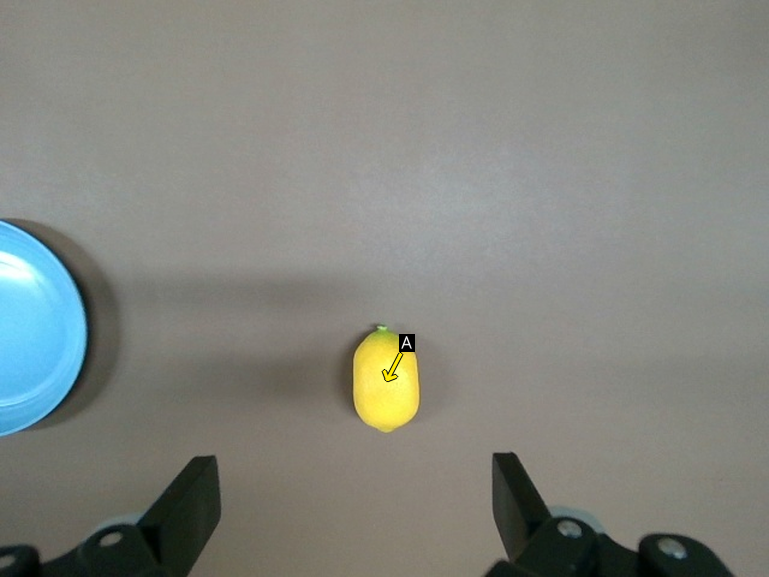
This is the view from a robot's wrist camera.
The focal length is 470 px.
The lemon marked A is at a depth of 381mm.
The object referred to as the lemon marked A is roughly 90mm long.
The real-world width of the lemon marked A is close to 56mm.
